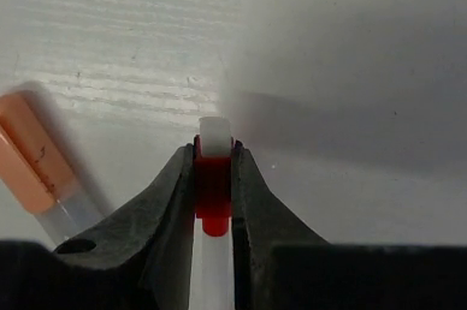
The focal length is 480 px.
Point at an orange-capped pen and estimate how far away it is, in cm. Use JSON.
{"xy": [9, 135], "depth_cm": 17.0}
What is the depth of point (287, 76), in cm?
15.7
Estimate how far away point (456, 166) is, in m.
0.157
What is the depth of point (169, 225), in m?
0.087
